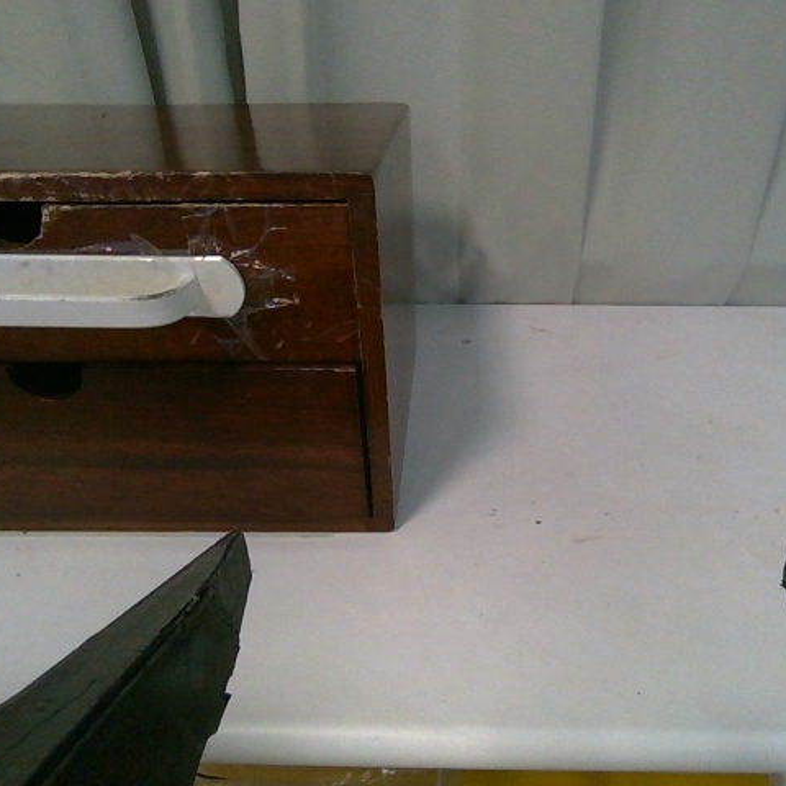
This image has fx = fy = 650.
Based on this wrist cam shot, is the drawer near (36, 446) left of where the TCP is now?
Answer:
yes
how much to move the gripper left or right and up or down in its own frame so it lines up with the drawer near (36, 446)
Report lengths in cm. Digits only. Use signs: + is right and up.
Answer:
(-23.5, -12.8)
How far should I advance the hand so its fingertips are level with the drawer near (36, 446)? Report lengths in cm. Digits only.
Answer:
21.7
